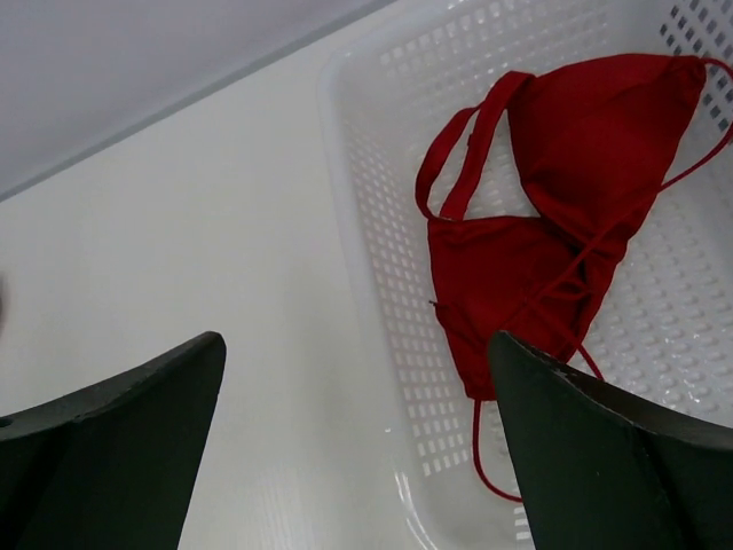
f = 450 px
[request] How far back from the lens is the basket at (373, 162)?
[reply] approximately 13.4 in
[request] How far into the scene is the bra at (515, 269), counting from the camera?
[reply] approximately 12.1 in
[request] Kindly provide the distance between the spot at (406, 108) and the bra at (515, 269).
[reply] approximately 6.5 in
